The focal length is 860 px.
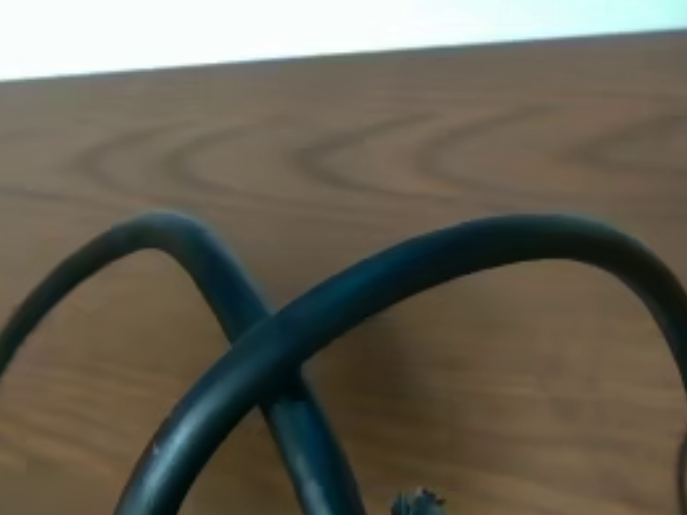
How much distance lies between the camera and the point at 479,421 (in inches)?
18.35

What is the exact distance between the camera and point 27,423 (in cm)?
57.1

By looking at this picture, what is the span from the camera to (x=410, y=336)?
20.04 inches

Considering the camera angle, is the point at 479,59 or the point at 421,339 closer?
the point at 421,339

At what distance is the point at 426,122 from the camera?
23.64 inches

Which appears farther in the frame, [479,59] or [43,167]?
[43,167]

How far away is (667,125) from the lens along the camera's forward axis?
20.94 inches

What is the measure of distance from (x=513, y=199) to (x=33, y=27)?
45.2cm

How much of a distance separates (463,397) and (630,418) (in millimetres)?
90

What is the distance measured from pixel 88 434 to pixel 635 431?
0.334 metres

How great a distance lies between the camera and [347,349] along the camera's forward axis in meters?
0.520

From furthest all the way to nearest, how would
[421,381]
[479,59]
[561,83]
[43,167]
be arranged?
[43,167] → [479,59] → [561,83] → [421,381]

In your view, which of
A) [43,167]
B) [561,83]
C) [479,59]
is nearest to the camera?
[561,83]

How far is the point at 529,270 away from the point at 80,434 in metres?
0.302

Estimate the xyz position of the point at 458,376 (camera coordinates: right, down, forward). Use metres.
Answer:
(0.065, 0.068, 0.485)

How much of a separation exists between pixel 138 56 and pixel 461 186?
331 mm

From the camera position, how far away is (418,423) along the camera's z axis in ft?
1.565

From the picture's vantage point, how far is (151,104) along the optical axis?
0.712 m

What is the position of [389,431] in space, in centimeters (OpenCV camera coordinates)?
(2.6, 9.8, 48.0)

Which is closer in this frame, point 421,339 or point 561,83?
point 421,339

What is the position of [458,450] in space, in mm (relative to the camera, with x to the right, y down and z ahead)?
(62, 105, 461)

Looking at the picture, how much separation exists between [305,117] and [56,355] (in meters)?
0.247

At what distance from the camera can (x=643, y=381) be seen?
17.63 inches
